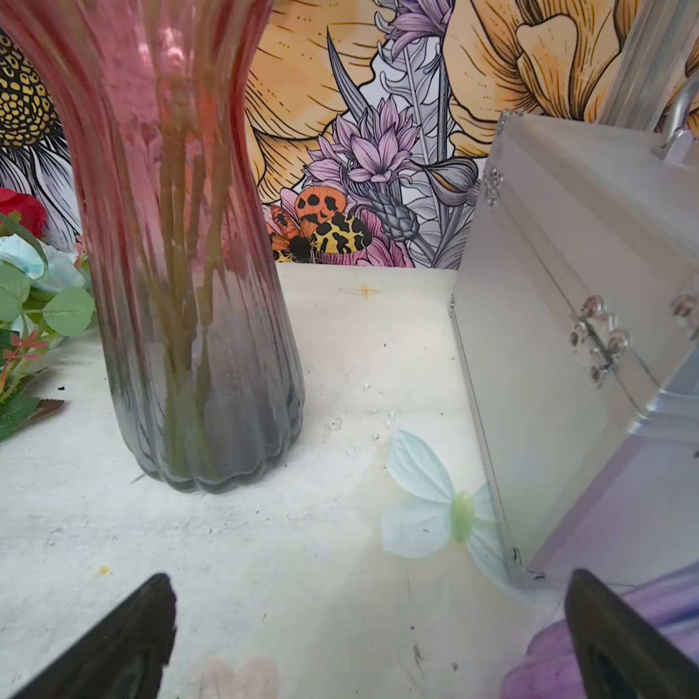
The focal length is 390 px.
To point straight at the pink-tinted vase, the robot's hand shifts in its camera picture up.
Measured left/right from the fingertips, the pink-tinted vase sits 0.065 m to the left.
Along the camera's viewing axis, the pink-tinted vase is 0.109 m out.
